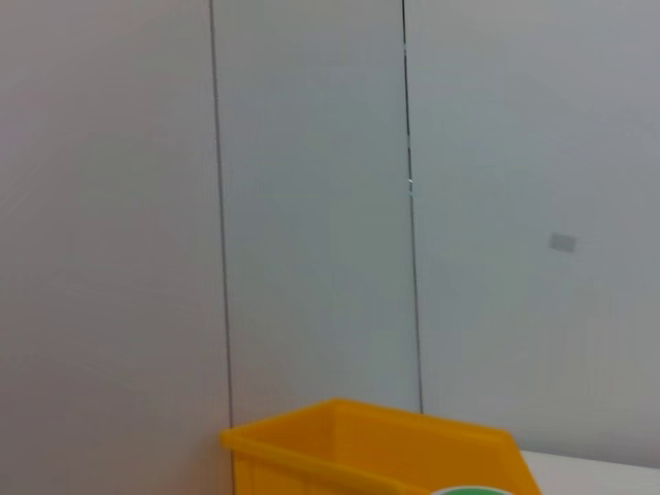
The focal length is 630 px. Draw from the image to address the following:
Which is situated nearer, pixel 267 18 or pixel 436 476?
pixel 436 476

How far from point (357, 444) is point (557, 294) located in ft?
1.25

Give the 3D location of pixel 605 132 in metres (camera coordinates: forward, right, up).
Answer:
(0.774, 0.345, 0.144)

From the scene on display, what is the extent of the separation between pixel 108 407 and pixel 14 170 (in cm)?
17.4

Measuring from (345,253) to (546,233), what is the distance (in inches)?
10.65

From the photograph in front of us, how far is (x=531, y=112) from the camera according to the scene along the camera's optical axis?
81.2 centimetres

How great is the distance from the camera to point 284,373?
0.62 meters

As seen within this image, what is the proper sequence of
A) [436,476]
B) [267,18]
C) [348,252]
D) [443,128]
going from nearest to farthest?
[436,476] → [267,18] → [348,252] → [443,128]

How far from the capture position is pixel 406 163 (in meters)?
0.89

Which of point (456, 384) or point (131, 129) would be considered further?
point (456, 384)

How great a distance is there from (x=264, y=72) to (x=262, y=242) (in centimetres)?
16.5

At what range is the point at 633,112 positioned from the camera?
29.93 inches

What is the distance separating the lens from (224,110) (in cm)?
55.6

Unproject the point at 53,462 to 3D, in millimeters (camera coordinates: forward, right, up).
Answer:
(411, -175, -138)

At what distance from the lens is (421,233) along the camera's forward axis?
0.89 m

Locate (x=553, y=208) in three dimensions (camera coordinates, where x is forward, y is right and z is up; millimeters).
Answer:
(805, 293, 53)

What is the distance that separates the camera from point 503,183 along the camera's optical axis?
32.74 inches

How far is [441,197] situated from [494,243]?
9.6 cm

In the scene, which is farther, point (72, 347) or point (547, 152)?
point (547, 152)

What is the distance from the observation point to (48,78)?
0.41m

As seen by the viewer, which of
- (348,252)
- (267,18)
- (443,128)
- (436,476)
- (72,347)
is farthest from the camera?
(443,128)

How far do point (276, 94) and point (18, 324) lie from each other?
0.34 m

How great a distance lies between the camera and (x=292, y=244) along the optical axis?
641 mm
